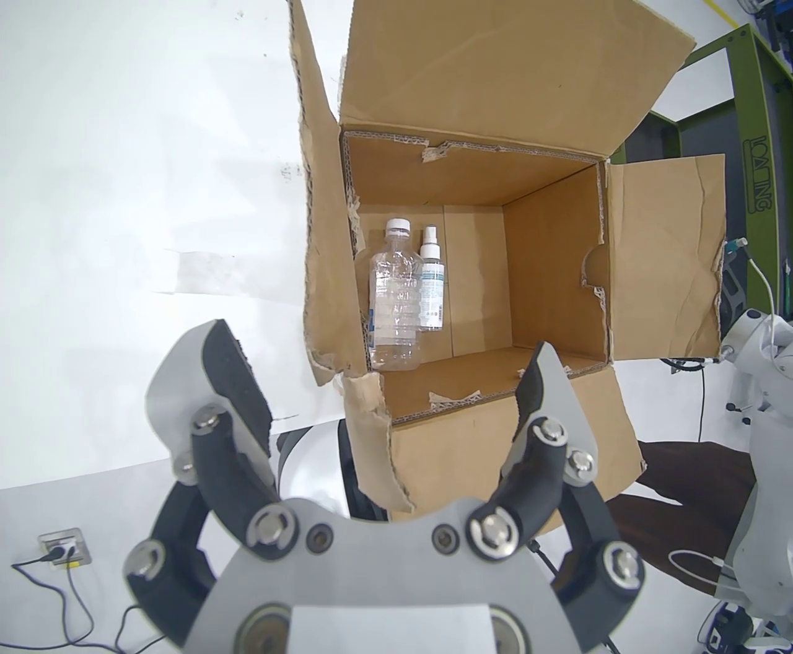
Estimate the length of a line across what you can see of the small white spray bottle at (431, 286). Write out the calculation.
True span: about 13.8 cm
Endpoints: (431, 331), (432, 225)
Span in the image = sqrt((432 - 431)^2 + (331 - 225)^2) = 106 px
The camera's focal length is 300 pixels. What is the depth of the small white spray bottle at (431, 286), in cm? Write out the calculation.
Depth = focal length * true span / span in the image = 300 * 13.8 / 106 = 39.1 cm
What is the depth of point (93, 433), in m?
0.294
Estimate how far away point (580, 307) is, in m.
0.365
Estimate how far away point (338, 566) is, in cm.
5.2
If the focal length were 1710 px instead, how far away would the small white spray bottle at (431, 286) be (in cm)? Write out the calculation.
Depth = focal length * true span / span in the image = 1710 * 13.8 / 106 = 222.6 cm
